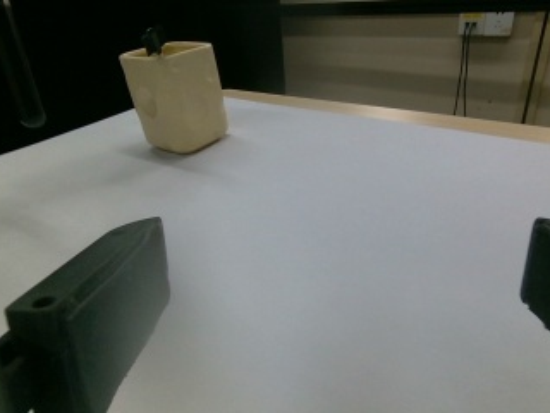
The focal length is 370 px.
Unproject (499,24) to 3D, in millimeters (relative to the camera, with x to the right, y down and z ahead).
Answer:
(749, -607, 1174)

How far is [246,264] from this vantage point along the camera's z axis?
0.263 meters

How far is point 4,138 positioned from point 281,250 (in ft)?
2.679

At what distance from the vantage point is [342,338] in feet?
0.655

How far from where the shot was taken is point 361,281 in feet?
0.762

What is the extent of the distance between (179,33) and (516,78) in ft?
3.684

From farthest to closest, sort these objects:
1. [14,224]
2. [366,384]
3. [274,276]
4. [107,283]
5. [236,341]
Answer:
[14,224] > [274,276] > [236,341] > [366,384] > [107,283]

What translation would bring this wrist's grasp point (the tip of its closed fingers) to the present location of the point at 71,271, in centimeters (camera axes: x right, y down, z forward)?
(-5.6, 0.3, -4.1)

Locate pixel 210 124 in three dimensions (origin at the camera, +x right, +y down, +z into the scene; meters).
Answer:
(-0.074, -0.095, 0.444)

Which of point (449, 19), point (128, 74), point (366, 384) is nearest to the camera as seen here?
point (366, 384)

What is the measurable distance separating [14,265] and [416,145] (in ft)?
1.226

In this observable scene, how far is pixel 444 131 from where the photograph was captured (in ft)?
1.317

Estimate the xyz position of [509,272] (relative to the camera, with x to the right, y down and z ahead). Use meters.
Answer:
(0.146, 0.041, 0.218)

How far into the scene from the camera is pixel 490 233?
0.251 meters

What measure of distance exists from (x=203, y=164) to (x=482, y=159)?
284mm

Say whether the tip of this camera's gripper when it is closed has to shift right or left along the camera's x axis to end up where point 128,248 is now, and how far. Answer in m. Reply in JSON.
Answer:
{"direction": "left", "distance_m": 0.049}

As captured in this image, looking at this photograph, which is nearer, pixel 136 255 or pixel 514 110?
pixel 136 255

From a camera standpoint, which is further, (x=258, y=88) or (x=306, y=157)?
(x=258, y=88)

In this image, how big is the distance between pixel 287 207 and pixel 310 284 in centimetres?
9.4

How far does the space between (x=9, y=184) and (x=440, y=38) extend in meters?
1.384

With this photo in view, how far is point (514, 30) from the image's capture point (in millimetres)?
1164

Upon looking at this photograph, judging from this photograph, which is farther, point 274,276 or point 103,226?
point 103,226

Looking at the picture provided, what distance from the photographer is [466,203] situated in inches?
11.17

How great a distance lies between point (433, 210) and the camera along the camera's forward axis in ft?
0.929

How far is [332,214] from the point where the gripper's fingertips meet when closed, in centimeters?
19.0

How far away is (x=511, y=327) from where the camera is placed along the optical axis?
186 mm

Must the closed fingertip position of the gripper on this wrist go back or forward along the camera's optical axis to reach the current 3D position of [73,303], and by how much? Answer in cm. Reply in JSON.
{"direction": "back", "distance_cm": 4.9}
